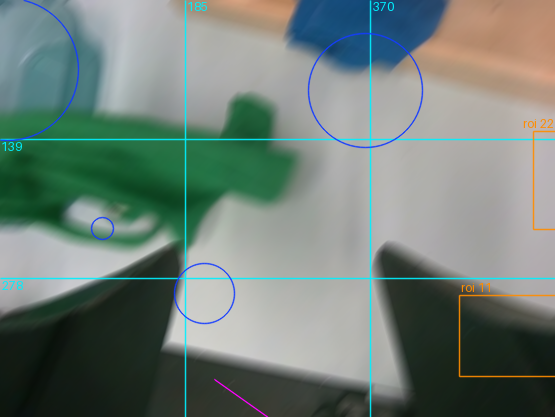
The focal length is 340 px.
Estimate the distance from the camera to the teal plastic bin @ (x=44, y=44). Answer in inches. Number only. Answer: 23.9
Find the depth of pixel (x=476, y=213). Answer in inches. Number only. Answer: 15.5
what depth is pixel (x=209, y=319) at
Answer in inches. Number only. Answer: 18.7
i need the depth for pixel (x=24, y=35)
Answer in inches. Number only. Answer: 23.4
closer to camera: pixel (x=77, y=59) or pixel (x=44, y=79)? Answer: pixel (x=77, y=59)
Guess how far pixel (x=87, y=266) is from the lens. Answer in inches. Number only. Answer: 21.5
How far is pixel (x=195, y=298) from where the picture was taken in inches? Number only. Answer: 19.1
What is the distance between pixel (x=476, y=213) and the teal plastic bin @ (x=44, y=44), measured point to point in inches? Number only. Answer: 29.8
